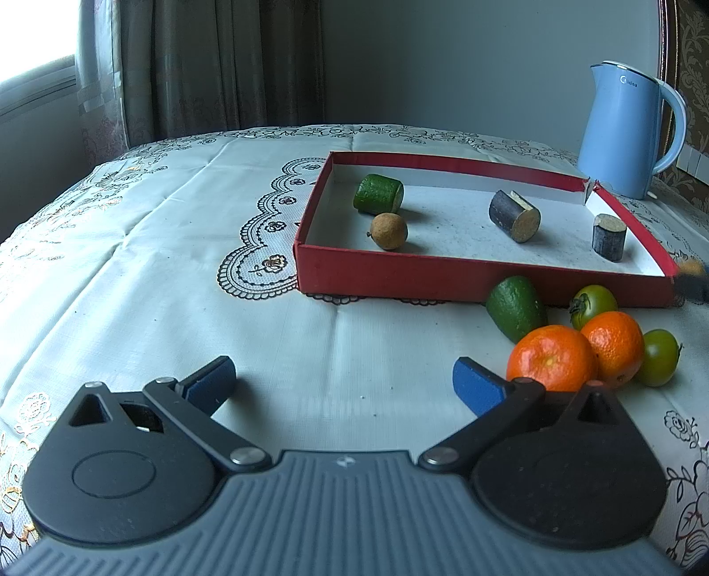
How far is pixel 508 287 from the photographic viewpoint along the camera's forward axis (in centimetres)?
16.4

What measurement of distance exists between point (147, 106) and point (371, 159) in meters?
0.614

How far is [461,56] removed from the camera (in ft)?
2.978

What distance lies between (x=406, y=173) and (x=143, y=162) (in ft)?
1.394

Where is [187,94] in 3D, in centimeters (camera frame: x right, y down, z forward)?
(-39.0, -45.8, 64.8)

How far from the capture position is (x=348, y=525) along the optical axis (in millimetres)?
43

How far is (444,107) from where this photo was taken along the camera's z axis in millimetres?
1043

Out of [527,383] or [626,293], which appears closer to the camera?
[527,383]

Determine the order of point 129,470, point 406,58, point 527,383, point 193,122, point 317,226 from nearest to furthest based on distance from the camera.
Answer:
point 129,470
point 527,383
point 317,226
point 193,122
point 406,58

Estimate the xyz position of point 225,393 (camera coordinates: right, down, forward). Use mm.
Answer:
(-51, 48, 129)

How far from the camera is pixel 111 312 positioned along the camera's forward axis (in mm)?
180

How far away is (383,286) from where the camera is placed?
0.186 metres

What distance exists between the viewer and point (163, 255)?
0.231 m

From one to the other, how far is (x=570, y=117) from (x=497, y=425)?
123.9 cm

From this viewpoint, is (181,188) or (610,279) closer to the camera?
(610,279)

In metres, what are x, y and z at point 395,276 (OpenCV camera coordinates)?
(0.027, -0.003, 0.181)

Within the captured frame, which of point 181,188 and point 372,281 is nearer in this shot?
point 372,281

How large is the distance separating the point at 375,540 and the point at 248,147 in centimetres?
50.6

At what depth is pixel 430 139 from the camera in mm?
510

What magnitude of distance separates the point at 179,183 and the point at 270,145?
0.160 m

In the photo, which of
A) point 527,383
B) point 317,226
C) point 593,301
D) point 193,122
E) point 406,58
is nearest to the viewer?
point 527,383

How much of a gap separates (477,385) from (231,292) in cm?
15.2

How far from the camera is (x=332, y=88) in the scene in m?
1.150
